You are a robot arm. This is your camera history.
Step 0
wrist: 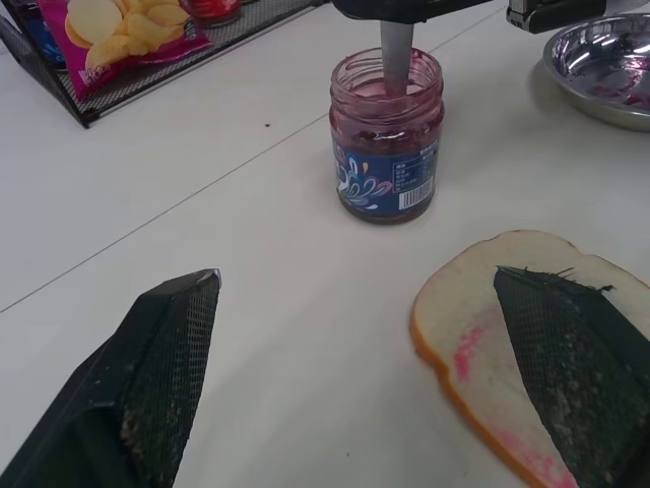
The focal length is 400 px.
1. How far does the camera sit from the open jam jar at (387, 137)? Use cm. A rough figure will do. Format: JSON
{"answer_cm": 18}
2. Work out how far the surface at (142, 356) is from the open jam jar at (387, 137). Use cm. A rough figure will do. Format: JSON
{"answer_cm": 15}
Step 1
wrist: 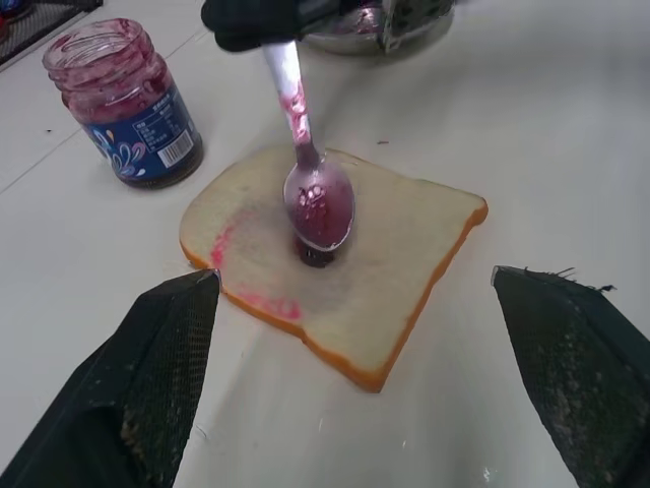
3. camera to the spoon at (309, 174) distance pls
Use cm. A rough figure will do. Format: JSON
{"answer_cm": 16}
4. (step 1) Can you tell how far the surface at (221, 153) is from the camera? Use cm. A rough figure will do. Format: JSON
{"answer_cm": 26}
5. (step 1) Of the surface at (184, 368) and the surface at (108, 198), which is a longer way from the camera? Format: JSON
{"answer": "surface at (108, 198)"}
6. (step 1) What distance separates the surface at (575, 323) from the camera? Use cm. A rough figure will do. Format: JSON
{"answer_cm": 7}
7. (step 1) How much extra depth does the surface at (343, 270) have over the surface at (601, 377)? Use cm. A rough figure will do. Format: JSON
{"answer_cm": 11}
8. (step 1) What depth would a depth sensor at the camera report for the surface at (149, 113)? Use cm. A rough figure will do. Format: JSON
{"answer_cm": 21}
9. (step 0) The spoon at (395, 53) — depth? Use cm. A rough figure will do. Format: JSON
{"answer_cm": 18}
